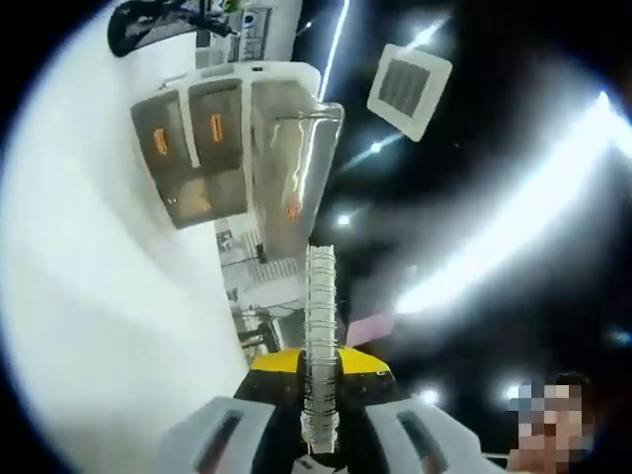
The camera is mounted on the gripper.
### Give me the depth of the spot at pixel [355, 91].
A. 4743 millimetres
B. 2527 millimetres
B. 2527 millimetres

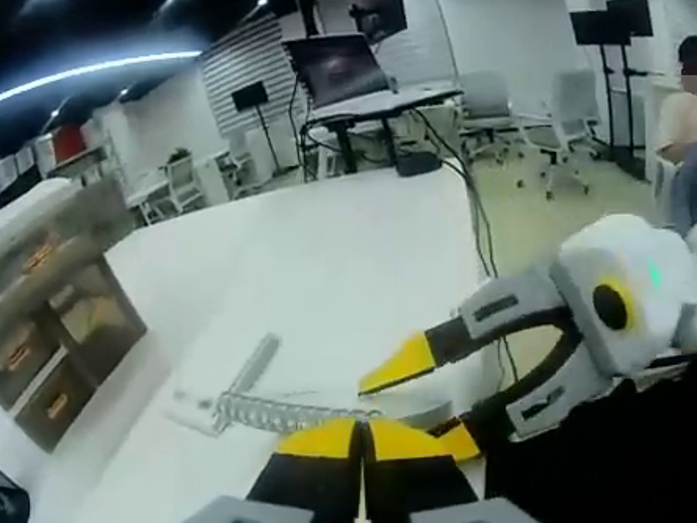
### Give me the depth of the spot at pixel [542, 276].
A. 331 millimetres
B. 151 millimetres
B. 151 millimetres

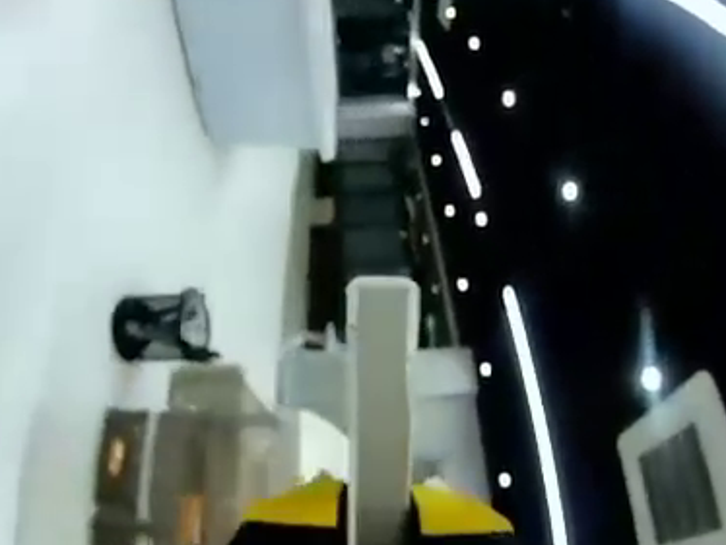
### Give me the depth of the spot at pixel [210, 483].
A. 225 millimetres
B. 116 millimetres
A. 225 millimetres

